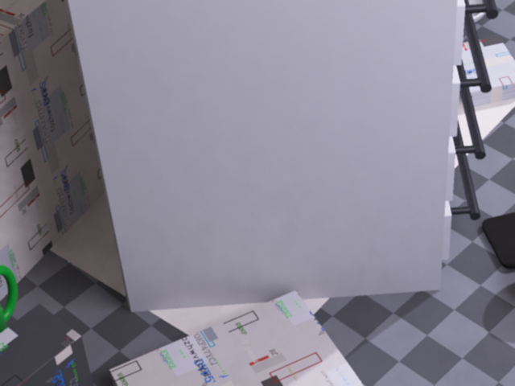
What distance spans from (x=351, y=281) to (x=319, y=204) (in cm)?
11.8

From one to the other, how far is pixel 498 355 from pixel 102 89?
468 mm

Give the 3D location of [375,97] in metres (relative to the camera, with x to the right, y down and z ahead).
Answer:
(0.104, -0.084, 1.129)

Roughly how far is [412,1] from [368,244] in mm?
294

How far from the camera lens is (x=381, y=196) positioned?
1.216m

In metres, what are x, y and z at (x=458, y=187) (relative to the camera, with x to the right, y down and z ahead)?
(0.223, -0.006, 1.419)

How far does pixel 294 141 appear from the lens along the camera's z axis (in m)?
1.161

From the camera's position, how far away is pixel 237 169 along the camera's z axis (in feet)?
3.882

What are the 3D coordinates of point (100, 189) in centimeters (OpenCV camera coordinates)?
(-17.7, -0.4, 143.6)

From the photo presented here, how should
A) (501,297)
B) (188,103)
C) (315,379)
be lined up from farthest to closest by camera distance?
(501,297) → (315,379) → (188,103)

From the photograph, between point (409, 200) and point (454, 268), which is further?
point (454, 268)

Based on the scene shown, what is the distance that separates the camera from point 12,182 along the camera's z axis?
128.7 cm

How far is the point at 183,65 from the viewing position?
1095 mm

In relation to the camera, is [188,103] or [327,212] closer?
[188,103]

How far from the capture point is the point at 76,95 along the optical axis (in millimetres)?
1333

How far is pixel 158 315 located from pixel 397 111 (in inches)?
13.65

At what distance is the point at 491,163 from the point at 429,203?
0.798 feet

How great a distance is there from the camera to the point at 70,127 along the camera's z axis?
4.406 ft

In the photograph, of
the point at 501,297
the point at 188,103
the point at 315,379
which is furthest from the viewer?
the point at 501,297

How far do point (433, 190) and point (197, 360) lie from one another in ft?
0.922

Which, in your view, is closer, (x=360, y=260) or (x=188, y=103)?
(x=188, y=103)

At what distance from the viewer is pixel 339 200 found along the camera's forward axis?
3.995 feet

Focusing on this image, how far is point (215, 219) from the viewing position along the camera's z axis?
122.8cm
